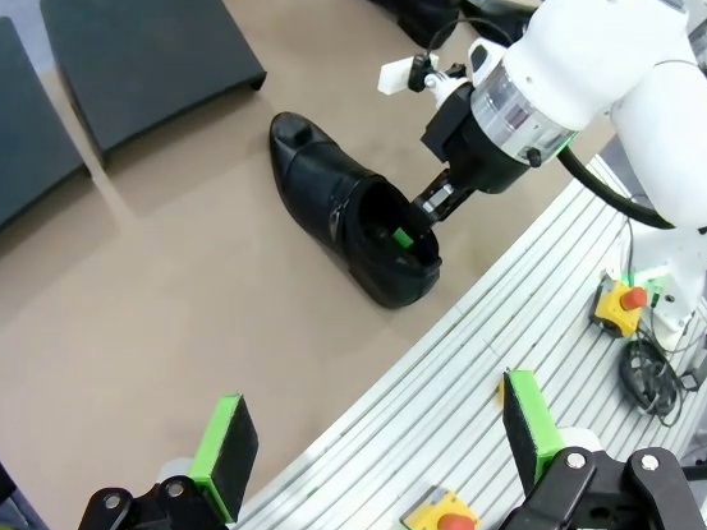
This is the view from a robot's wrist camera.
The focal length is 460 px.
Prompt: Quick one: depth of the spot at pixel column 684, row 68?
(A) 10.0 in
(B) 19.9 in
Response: (A) 10.0 in

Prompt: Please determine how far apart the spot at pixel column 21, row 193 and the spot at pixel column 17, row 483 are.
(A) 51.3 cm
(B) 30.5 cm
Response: (B) 30.5 cm

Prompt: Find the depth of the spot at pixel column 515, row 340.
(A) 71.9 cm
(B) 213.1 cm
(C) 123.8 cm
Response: (A) 71.9 cm

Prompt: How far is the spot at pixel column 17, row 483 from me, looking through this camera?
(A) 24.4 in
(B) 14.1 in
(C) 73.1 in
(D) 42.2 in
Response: (B) 14.1 in

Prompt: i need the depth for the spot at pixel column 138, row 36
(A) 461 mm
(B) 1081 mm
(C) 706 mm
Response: (A) 461 mm

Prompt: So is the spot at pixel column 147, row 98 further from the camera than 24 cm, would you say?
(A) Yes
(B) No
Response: (A) Yes

